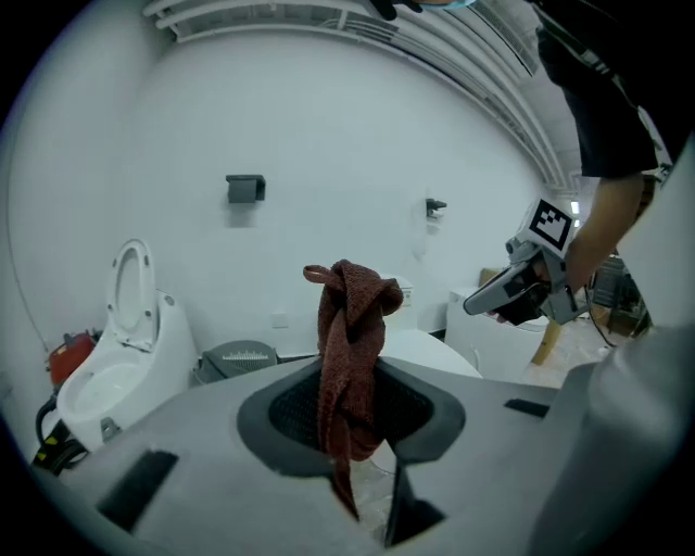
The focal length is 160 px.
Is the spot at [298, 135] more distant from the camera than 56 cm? Yes
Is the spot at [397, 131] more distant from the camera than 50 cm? Yes
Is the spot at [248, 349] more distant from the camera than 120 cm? No
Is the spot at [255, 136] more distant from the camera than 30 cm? Yes
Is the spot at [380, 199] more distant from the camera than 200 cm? No
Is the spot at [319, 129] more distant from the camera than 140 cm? No
